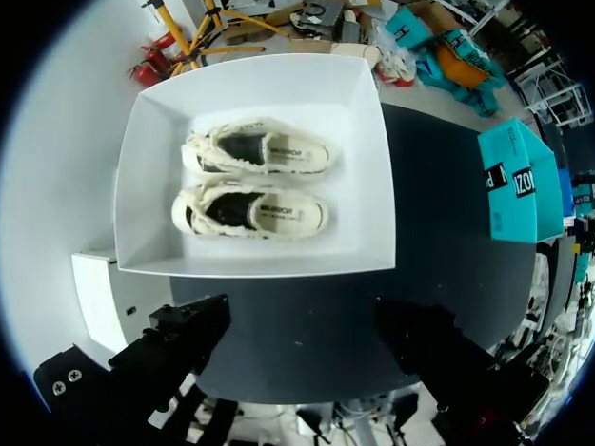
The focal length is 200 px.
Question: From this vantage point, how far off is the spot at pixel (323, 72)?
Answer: ~9.6 inches

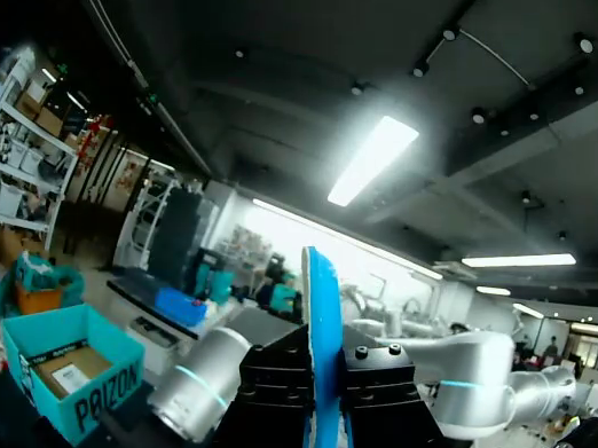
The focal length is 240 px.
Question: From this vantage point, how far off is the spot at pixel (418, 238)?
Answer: ~179.0 inches

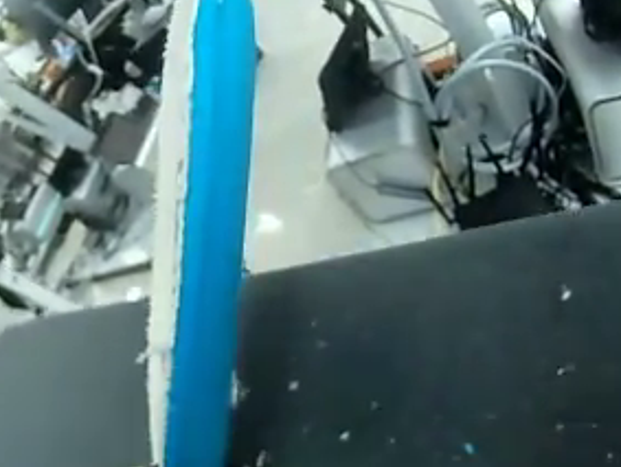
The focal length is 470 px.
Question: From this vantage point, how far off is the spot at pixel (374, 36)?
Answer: ~54.2 inches

